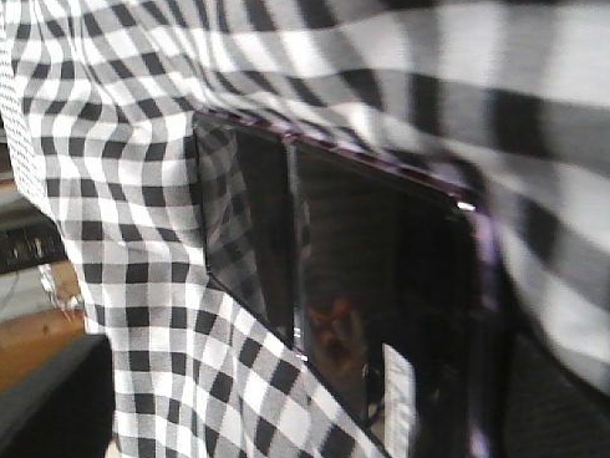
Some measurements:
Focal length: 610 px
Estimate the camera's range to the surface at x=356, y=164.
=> ~14.6cm.
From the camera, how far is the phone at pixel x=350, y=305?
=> ~16.1cm.
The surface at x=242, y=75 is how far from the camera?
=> ~15.5cm.
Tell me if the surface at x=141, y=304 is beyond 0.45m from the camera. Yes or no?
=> No.
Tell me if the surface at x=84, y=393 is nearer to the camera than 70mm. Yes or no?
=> No.
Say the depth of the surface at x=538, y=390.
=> ~10.7cm.
